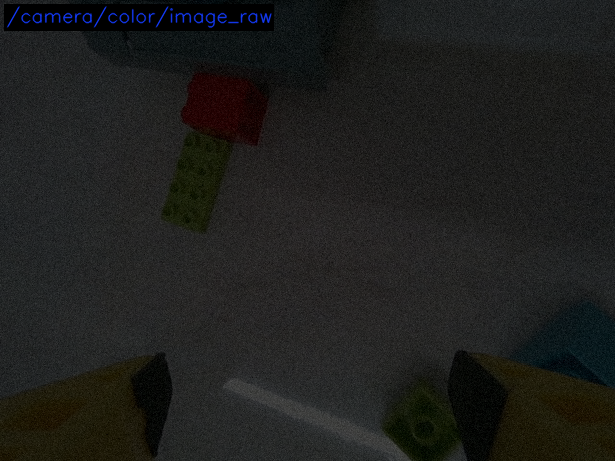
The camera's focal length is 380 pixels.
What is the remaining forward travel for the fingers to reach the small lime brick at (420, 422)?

about 6.2 cm

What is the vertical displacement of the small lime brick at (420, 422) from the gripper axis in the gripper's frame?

10.1 cm down

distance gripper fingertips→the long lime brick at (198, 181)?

about 18.5 cm

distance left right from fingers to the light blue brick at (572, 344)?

11.6 cm to the right

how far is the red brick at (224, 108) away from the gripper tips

about 17.7 cm

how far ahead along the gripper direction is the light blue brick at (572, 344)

about 5.8 cm

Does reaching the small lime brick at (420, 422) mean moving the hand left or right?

right

